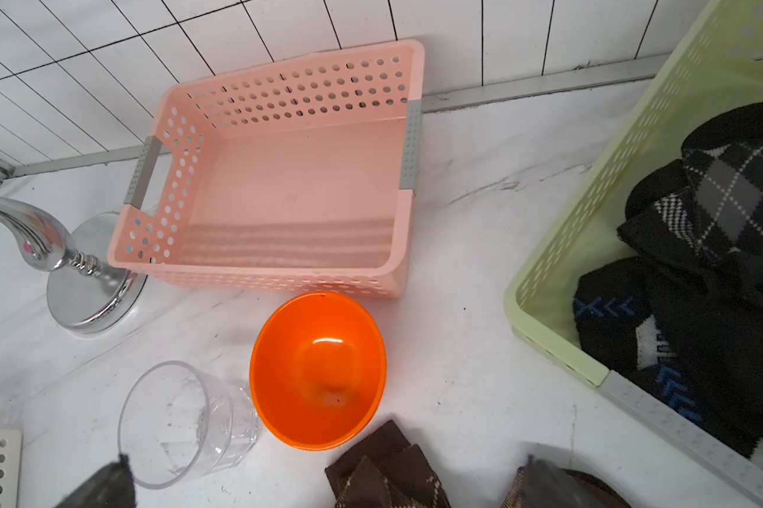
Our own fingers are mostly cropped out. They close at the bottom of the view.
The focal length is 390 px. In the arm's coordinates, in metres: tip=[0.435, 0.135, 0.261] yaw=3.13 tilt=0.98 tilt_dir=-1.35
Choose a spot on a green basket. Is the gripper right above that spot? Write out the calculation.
Green basket: at (570, 225)
Where the gripper would land: (430, 482)
Offset right in the image ≈ 0.116 m
Offset up in the image ≈ 0.145 m
Image right, in the arm's axes = (cos(yaw), sin(yaw)) = (cos(3.13), sin(3.13)) = (-1.000, 0.012)
Image up, in the arm's axes = (-sin(yaw), cos(yaw)) = (-0.012, -1.000)
Move = offset right × image right + offset up × image up = 0.116 × (-1.000, 0.012) + 0.145 × (-0.012, -1.000) = (-0.118, -0.144) m
New position = tip + move = (0.435, 0.135) + (-0.118, -0.144) = (0.317, -0.009) m
Length of the move = √((-0.118)² + (-0.144)²) = 0.186 m
Lined up (within 0.02 m)? 0.186 ≥ 0.02, so no
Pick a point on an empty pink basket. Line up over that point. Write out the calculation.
Empty pink basket: at (296, 182)
Where the gripper would land: (430, 482)
Offset right in the image ≈ -0.115 m
Offset up in the image ≈ 0.278 m
Image right, in the arm's axes = (cos(yaw), sin(yaw)) = (cos(3.13), sin(3.13)) = (-1.000, 0.012)
Image up, in the arm's axes = (-sin(yaw), cos(yaw)) = (-0.012, -1.000)
Move = offset right × image right + offset up × image up = -0.115 × (-1.000, 0.012) + 0.278 × (-0.012, -1.000) = (0.112, -0.279) m
New position = tip + move = (0.435, 0.135) + (0.112, -0.279) = (0.547, -0.144) m
Length of the move = √(0.112² + (-0.279)²) = 0.301 m
Lined up before the move (within 0.02 m)? 0.301 ≥ 0.02, so no
